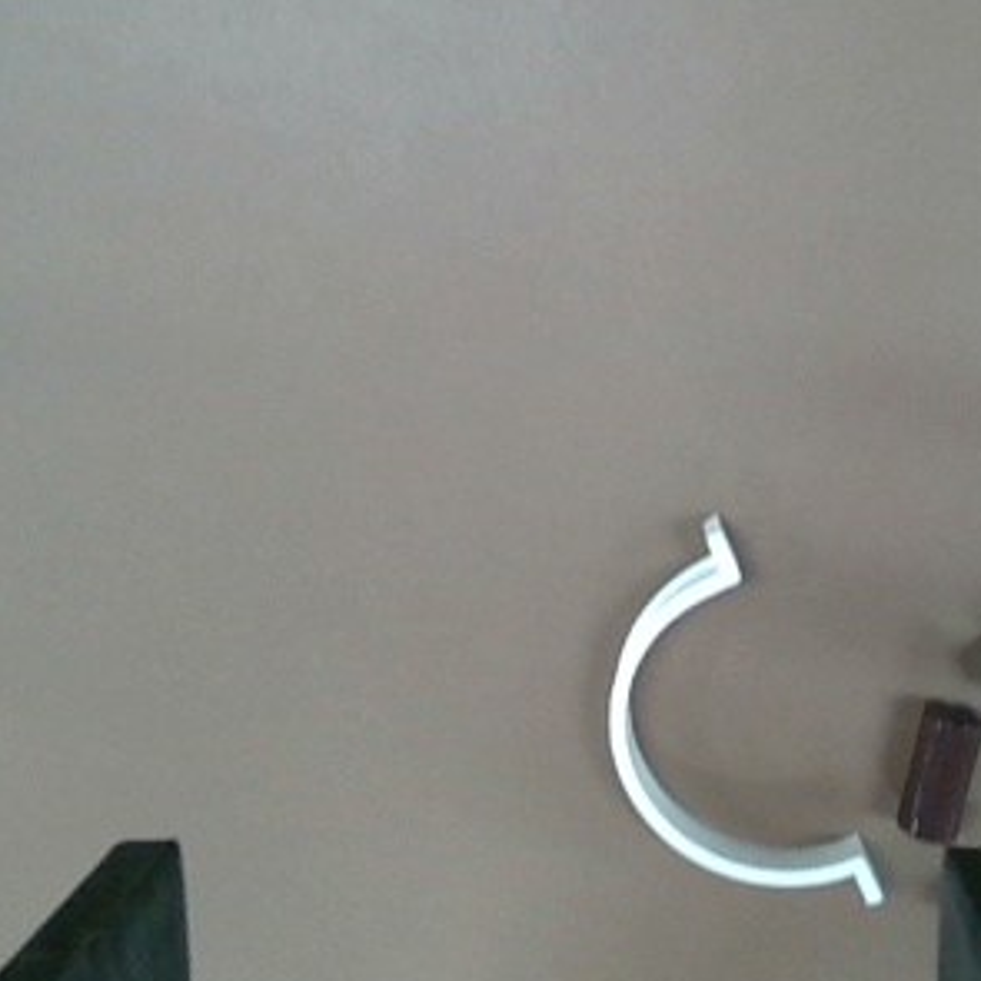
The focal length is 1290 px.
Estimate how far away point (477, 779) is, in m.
0.637
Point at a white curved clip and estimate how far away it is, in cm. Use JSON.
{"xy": [842, 859], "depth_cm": 61.2}
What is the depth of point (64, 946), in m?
0.126
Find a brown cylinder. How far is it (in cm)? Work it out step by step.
Location: (952, 733)
Opposite edges: (924, 840), (958, 705)
Span in the image = sqrt((958 - 924)^2 + (840 - 705)^2) = 139 px
Real span ≈ 6.6 cm
Depth = focal length * real span / span in the image = 1290 * 6.6 / 139 = 61.3 cm
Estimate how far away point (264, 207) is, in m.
0.591
